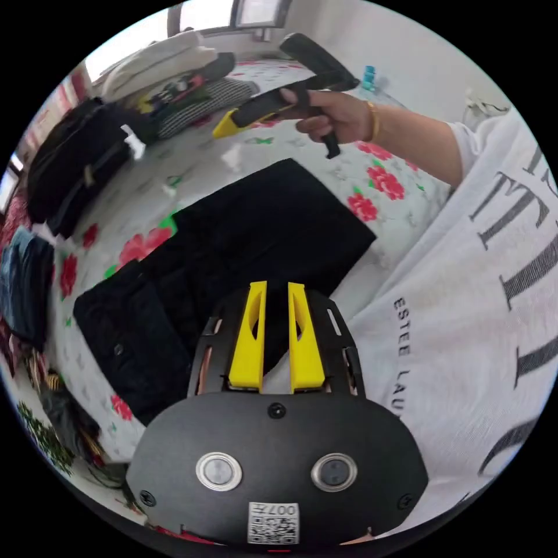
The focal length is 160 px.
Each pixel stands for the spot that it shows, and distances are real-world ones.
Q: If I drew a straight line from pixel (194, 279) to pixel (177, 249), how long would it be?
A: 6.3 centimetres
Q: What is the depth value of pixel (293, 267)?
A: 23.9 centimetres
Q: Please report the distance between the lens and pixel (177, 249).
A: 23.7 centimetres
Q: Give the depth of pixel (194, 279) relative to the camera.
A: 23.6 centimetres
